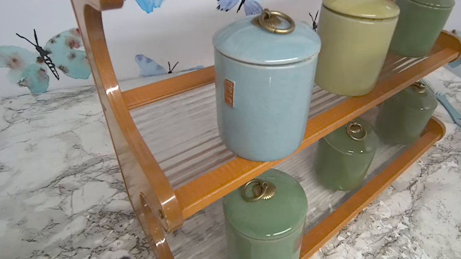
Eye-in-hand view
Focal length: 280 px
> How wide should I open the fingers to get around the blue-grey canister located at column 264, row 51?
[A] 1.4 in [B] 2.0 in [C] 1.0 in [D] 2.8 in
D
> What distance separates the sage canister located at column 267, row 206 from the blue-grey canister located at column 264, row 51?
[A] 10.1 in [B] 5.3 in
B
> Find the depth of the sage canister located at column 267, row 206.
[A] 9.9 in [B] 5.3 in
A
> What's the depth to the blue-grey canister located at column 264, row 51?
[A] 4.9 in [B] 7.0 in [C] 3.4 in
B
